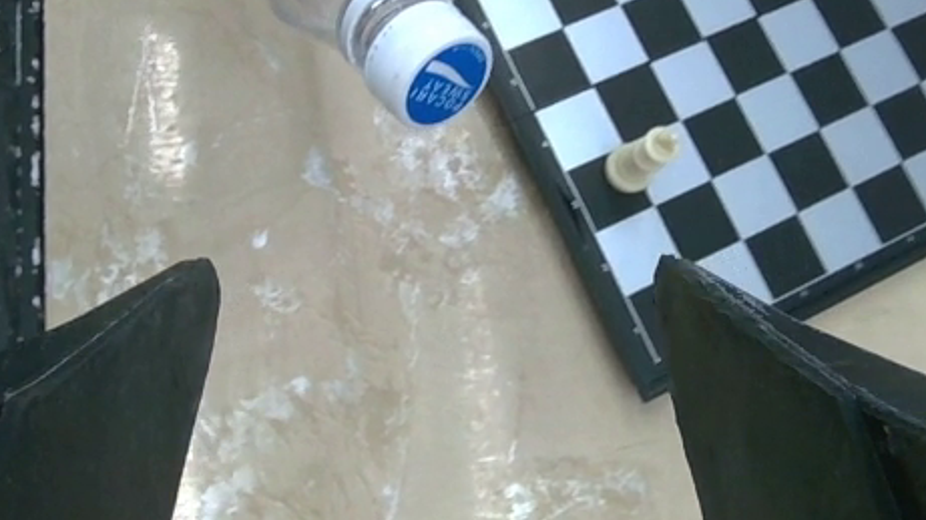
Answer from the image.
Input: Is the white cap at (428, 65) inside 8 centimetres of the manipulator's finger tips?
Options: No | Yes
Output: Yes
